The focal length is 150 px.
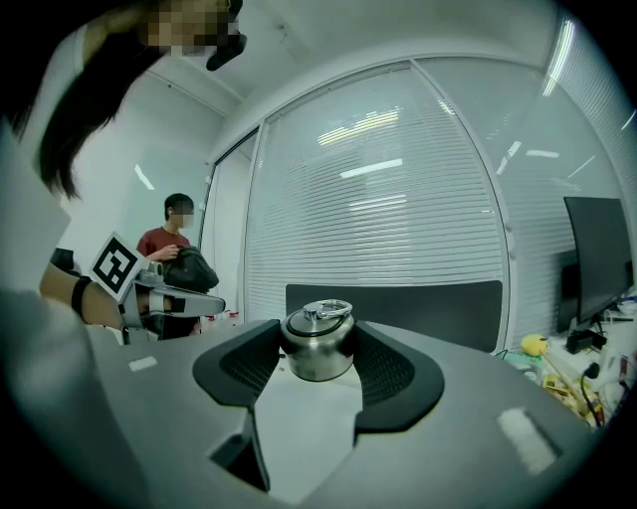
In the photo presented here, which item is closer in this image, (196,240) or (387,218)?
(387,218)

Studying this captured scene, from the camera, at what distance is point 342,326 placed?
0.084m

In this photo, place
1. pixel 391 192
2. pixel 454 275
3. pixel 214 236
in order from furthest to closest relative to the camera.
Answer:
pixel 214 236
pixel 391 192
pixel 454 275

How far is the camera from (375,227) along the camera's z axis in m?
0.531

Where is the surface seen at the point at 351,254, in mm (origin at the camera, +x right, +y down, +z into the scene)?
(121, 22, 562)

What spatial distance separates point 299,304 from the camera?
59.3 centimetres

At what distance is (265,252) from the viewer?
0.778m

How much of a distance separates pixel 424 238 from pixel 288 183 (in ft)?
2.276

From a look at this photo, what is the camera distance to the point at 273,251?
750mm

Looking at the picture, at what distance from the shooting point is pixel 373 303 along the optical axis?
0.459 metres

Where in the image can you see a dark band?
(81, 295)

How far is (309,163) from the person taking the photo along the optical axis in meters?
0.724

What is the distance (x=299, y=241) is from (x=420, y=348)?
2.133 feet

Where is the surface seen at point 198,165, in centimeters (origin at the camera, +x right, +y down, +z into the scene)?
(-133.4, -91.0, 126.3)

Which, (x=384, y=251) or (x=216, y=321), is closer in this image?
(x=384, y=251)

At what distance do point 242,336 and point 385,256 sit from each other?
0.514 meters

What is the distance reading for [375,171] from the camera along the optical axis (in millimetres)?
552

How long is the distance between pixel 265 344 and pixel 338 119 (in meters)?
0.987
